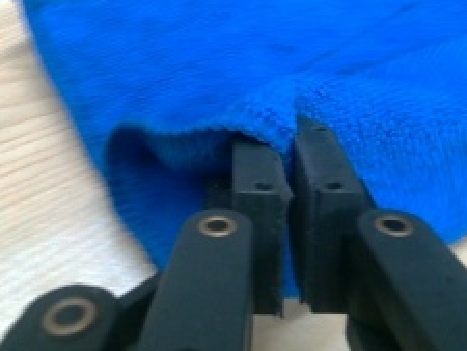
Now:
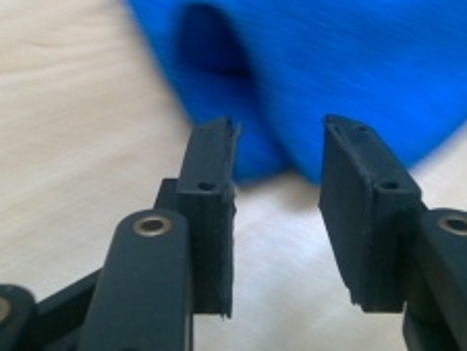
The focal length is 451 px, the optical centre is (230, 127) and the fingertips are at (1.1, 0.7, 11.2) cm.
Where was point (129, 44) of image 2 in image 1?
[43, 109]
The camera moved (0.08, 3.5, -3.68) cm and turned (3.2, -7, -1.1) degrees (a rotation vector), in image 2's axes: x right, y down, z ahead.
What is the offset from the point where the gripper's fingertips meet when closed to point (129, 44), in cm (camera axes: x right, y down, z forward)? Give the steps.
Same point in image 1: (43, 109)
Lens distortion: small
Without the rotation = (43, 109) rotated by (-3.2, 7, 1.1) degrees = (105, 132)
Parallax in y = 132 - 44 = 88 px
Pixels from centre = 132 - 127 = 5 px
Depth = (focal length × move down - pixels from centre × move ahead) / parallax = (451 × 3.5 - 5 × (-3.68)) / 88 = (1578.5 - (-18.4)) / 88 = 1596.9 / 88 = 18.1 cm
Right of the camera = (x - centre x) × depth / focal length = (129 - 230) × 18.1 / 451 = -4.1 cm
Down from the camera = (y - centre y) × depth / focal length = (44 - 127) × 18.1 / 451 = -3.3 cm
Offset = (right, down, depth) - fingertips = (-4.1, -3.3, 18.1) - (1.1, 0.7, 11.2) = (-5.2, -4.0, 6.9) cm
Would closing now pinch that exact spot? no
